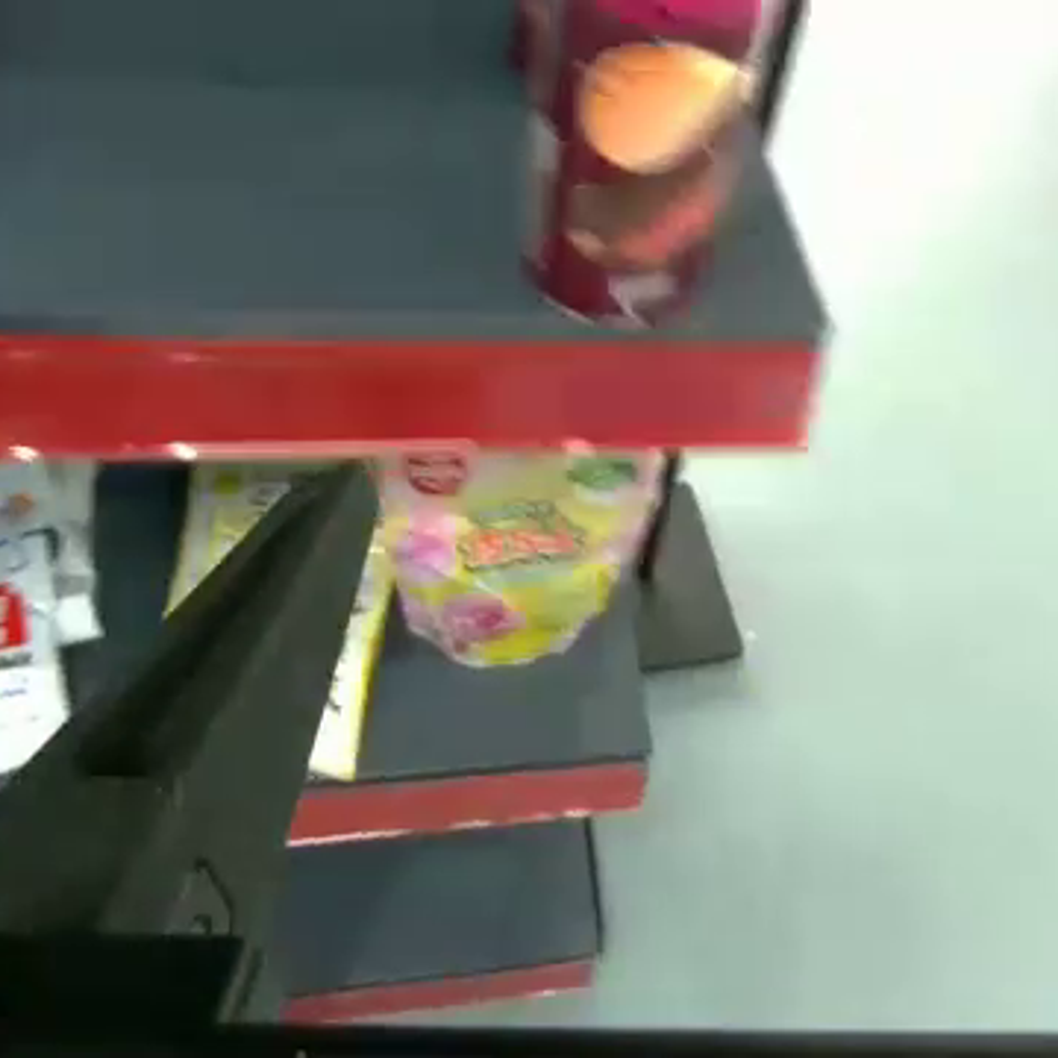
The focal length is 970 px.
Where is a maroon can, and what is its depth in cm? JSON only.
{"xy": [645, 104], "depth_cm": 26.5}
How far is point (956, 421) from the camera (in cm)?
165.4
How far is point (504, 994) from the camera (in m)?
1.005
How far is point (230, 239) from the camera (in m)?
0.325
